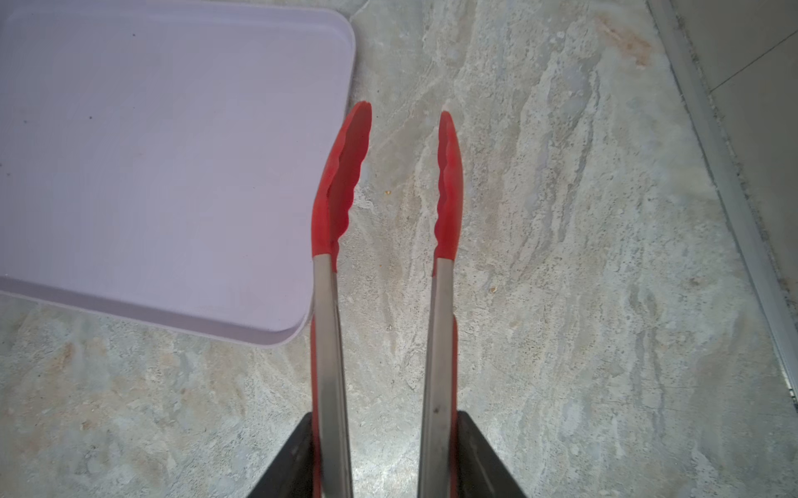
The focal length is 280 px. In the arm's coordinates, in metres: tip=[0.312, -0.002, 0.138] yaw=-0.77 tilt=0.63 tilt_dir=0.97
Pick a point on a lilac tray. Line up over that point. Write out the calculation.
Lilac tray: pixel (173, 109)
Going straight down, the gripper lands at: (401, 363)
Gap right in the picture ~ -0.202 m
Gap up in the picture ~ 0.210 m
Picture right, in the arm's axes = (cos(yaw), sin(yaw)) = (cos(-0.77), sin(-0.77)) = (0.718, -0.696)
Picture up, in the arm's axes = (-sin(yaw), cos(yaw)) = (0.696, 0.718)
Move = gap right * picture right + gap up * picture up = -0.202 * (0.718, -0.696) + 0.210 * (0.696, 0.718) = (0.001, 0.291) m
New position = tip + move = (0.312, -0.002) + (0.001, 0.291) = (0.313, 0.289) m
Distance to move = sqrt(0.001**2 + 0.291**2) = 0.291 m
Lined up before the move (within 0.02 m)? 0.291 >= 0.02, so no
